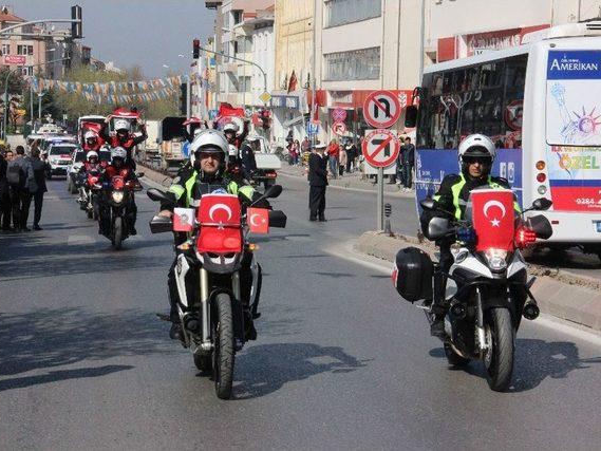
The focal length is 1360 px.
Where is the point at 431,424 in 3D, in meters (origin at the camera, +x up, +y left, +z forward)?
(-1.14, -0.75, 7.78)

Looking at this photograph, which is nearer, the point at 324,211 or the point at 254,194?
the point at 254,194

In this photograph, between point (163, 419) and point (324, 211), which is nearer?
point (163, 419)

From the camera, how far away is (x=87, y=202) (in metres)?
31.2

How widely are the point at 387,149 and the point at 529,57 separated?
12.3 feet

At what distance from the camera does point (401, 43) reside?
220ft

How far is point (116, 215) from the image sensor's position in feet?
70.7

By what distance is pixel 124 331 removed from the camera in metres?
11.9

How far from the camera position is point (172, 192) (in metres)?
9.10

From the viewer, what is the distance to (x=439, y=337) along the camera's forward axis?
960 centimetres

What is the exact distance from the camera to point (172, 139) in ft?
229

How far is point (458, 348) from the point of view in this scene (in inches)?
361

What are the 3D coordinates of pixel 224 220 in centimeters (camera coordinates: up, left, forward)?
(3, 47, 843)

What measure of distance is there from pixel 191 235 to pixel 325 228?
18.7 metres

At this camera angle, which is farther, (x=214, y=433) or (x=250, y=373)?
(x=250, y=373)

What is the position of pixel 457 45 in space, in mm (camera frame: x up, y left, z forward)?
(6688, -5861, 50586)

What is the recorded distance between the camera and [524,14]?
4548 centimetres

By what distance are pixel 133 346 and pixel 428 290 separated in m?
2.70

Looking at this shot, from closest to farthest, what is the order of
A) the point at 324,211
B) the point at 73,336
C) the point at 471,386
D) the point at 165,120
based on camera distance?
the point at 471,386 < the point at 73,336 < the point at 324,211 < the point at 165,120

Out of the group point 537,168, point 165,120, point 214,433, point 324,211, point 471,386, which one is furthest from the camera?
point 165,120

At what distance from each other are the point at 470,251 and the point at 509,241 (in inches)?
11.2

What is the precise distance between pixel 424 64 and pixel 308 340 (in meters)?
47.7

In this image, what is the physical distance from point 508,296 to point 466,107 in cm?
1395
